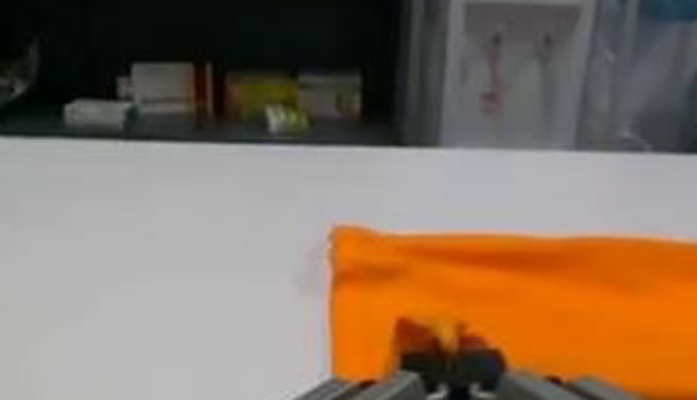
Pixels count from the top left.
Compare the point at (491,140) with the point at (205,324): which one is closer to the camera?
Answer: The point at (205,324).
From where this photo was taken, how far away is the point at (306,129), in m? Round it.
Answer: 1.6 m.
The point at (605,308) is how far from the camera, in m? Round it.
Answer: 0.4 m.
